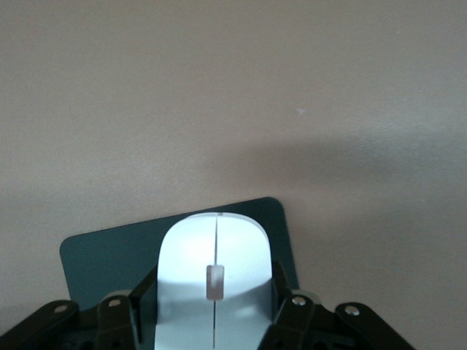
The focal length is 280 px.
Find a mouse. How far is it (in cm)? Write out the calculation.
Position in the image: (214, 267)
Edge pixels: (157, 281), (271, 281)
Size in the image = 271 - 157 = 114 px
True size: about 5.3 cm
Distance from the camera = focal length * true size / size in the image = 280 * 5.3 / 114 = 13.0 cm
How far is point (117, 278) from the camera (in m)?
0.200
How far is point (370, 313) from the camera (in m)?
0.105
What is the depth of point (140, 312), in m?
0.119
